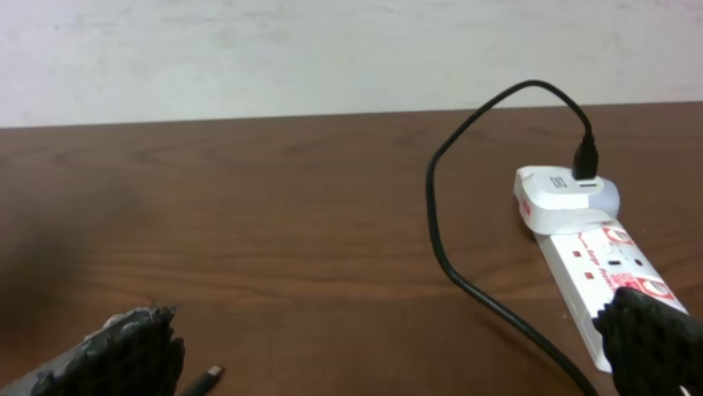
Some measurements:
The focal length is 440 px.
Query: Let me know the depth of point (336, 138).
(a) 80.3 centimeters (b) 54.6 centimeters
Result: b
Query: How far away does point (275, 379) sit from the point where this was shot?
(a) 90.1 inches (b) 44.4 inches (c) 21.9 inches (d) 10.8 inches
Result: d
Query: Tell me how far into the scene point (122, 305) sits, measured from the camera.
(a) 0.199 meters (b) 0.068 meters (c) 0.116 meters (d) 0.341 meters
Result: d
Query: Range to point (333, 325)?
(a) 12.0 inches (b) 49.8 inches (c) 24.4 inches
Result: a
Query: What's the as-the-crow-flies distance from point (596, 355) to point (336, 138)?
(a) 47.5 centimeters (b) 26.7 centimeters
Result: a
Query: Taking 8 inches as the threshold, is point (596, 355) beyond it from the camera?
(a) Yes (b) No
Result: b
